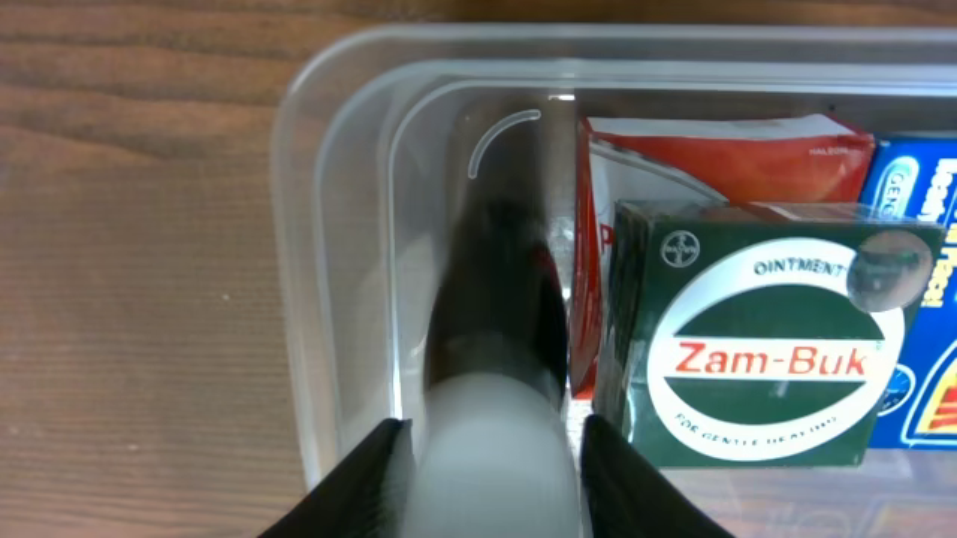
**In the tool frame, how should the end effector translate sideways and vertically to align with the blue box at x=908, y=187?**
Right by 11.0 centimeters, up by 3.7 centimeters

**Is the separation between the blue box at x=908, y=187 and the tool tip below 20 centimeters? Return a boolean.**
True

